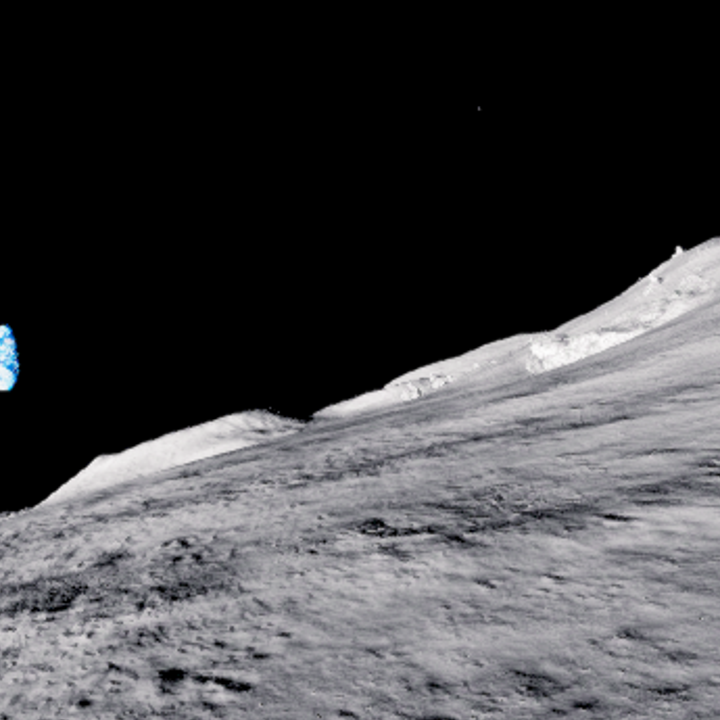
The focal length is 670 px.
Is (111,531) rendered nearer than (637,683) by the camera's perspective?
No

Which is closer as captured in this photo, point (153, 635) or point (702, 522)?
point (702, 522)

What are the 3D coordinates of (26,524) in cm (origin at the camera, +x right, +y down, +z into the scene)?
(-2954, 1507, 5991)

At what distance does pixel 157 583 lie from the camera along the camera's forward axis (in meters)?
23.0

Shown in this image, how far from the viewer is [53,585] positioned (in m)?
27.9

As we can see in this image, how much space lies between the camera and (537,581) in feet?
48.4

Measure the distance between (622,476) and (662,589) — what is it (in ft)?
31.3

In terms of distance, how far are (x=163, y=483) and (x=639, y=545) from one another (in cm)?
5519

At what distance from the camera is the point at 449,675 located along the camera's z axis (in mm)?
11345

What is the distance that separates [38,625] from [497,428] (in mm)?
25668

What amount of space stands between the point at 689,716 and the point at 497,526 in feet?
36.2

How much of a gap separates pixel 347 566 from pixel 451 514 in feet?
15.7

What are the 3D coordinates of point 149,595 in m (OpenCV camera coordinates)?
(-6.86, 7.85, 21.56)

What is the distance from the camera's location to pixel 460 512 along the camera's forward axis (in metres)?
22.4

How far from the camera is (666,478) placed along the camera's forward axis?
808 inches

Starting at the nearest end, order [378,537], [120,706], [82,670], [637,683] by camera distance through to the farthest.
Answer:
[637,683]
[120,706]
[82,670]
[378,537]

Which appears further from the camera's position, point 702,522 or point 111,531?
point 111,531

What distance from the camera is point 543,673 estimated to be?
35.0 feet

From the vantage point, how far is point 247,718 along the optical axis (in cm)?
1145

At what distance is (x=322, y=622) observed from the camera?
50.0ft

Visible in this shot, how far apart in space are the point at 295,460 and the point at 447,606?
37874mm

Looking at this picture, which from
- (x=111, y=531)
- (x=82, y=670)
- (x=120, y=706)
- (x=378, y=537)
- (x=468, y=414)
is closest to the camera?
(x=120, y=706)

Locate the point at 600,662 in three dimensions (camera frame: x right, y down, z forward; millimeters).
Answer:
(4093, 5179, 10605)
